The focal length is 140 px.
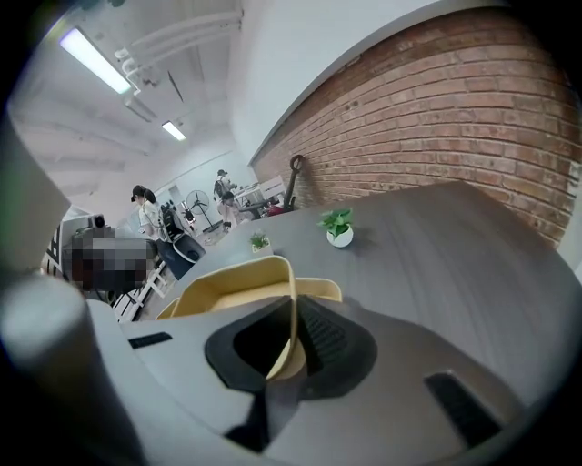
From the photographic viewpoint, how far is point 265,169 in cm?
308.6

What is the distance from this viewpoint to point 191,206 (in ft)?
12.217

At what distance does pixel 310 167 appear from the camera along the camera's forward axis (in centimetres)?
140.2

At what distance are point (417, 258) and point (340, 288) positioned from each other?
0.538 ft

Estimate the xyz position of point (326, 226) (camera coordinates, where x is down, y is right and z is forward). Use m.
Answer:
(-0.002, 0.072, 0.323)

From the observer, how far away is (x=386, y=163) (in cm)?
67.4

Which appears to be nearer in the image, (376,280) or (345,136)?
(376,280)

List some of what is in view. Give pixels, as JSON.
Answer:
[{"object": "brick wall", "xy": [472, 117]}]

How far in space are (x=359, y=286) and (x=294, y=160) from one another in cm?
140.4

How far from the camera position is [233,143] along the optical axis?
3.891 metres

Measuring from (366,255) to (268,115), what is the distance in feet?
5.712

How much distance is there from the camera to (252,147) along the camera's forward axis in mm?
2592

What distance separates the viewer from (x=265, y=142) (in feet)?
6.771

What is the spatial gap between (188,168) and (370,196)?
5.107 metres

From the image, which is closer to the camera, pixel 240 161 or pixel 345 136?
pixel 345 136

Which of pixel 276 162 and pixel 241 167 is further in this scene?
pixel 241 167

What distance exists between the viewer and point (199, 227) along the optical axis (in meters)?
4.172

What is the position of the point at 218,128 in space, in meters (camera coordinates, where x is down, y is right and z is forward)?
(-3.185, -2.528, 3.528)
